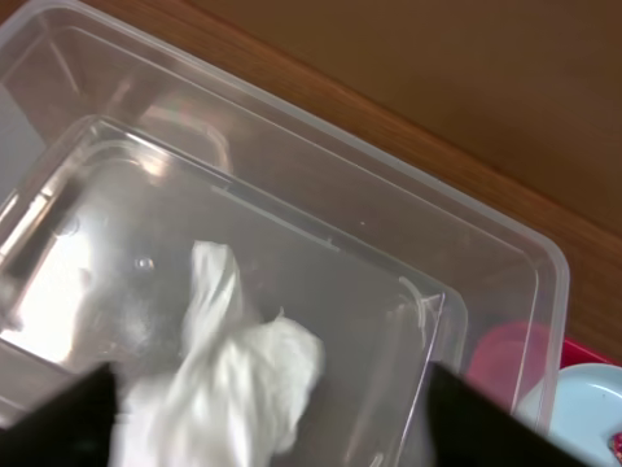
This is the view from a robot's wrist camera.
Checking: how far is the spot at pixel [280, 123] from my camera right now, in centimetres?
Roughly 23.4 cm
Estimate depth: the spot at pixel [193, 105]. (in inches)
Roughly 9.7 in
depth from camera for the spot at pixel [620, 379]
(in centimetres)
Roughly 33.0 cm
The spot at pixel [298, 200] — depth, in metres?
Roughly 0.302 m
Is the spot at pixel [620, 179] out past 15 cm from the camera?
Yes
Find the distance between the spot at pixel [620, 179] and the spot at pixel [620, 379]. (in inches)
Roughly 5.9 in
